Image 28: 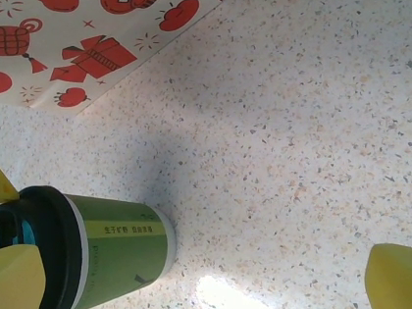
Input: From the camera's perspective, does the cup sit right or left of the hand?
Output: left
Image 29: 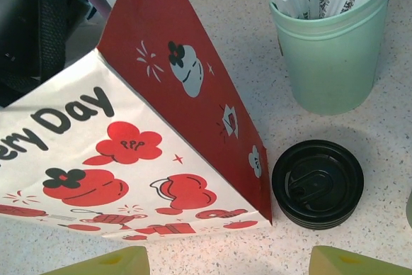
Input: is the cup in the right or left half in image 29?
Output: right
